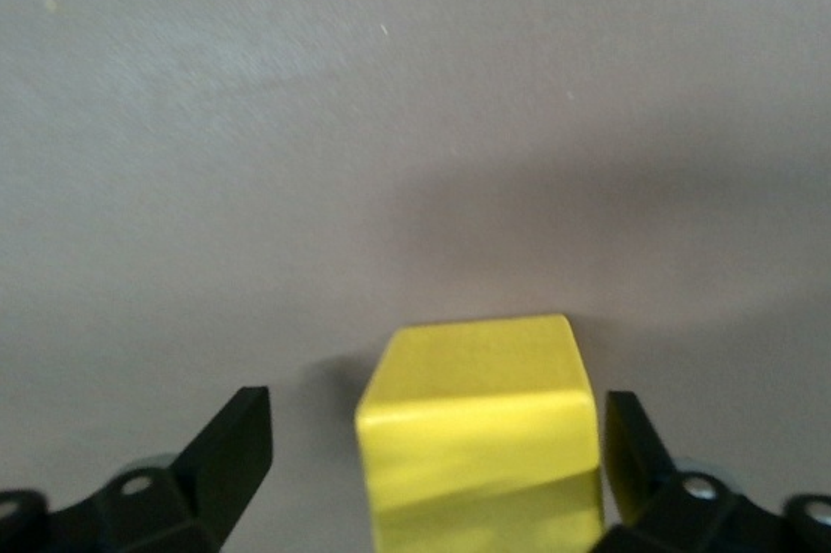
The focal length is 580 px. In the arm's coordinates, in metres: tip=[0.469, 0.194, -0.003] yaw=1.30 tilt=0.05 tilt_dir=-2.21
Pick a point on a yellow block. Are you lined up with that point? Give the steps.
Yellow block: at (479, 426)
Where the gripper would land: (444, 406)
Gap right in the image: about 0.012 m
Gap up in the image: about 0.019 m (as if seen from straight overhead; perspective puts the point's pixel below the landing spot)
Image right, in the arm's axes = (cos(yaw), sin(yaw)) = (cos(1.30), sin(1.30)) = (0.267, 0.964)
Image up, in the arm's axes = (-sin(yaw), cos(yaw)) = (-0.964, 0.267)
Move = gap right * image right + gap up * image up = 0.012 * (0.267, 0.964) + 0.019 * (-0.964, 0.267) = (-0.015, 0.017) m
New position = tip + move = (0.469, 0.194) + (-0.015, 0.017) = (0.454, 0.211) m
Distance to move = sqrt((-0.015)^2 + 0.017^2) = 0.023 m
Lined up (within 0.02 m)? 0.023 >= 0.02, so no
